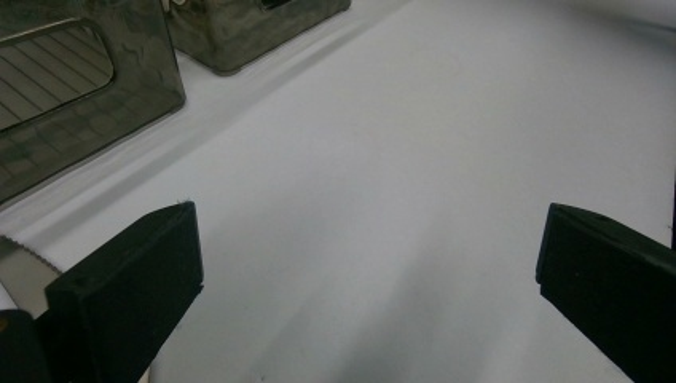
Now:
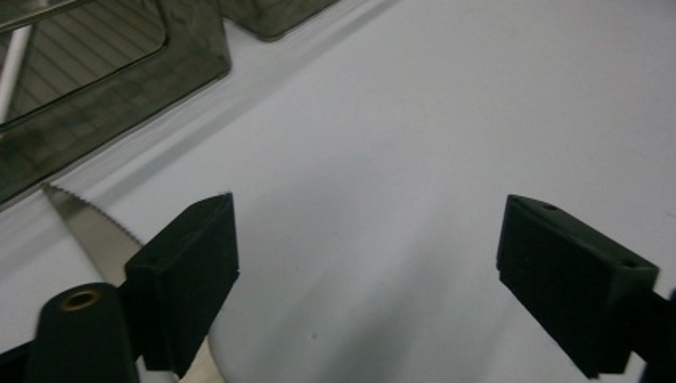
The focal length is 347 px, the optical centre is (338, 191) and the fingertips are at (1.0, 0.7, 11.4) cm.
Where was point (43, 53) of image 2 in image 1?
out of view
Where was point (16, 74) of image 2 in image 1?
out of view
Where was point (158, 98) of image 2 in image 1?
[106, 132]
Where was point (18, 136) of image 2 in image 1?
out of view
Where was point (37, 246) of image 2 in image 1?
out of view
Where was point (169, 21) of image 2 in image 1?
[118, 56]
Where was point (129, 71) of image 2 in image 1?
[76, 105]
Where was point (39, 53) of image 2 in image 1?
out of view
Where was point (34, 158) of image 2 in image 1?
out of view
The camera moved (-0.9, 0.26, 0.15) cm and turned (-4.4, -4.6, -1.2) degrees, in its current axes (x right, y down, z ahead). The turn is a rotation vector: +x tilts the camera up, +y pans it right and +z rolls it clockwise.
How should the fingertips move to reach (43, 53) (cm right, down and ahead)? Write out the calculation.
Match in image 1: out of view, so can't triangulate
Estimated depth ≈ 19.5 cm
Right of the camera ≈ -16.7 cm
Down from the camera ≈ -7.9 cm
From the fingertips = (right, down, depth) - fingertips = (-16.7, -7.9, 19.5) - (1.0, 0.7, 11.4) = (-17.7, -8.6, 8.1) cm
Is that point where the fingertips would close? no
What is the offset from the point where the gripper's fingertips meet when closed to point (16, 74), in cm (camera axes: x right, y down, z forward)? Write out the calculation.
Match in image 1: out of view, so can't triangulate
Estimated depth ≈ 18.3 cm
Right of the camera ≈ -17.1 cm
Down from the camera ≈ -6.3 cm
From the fingertips = (right, down, depth) - fingertips = (-17.1, -6.3, 18.3) - (1.0, 0.7, 11.4) = (-18.1, -7.0, 6.9) cm
Is that point where the fingertips would close? no
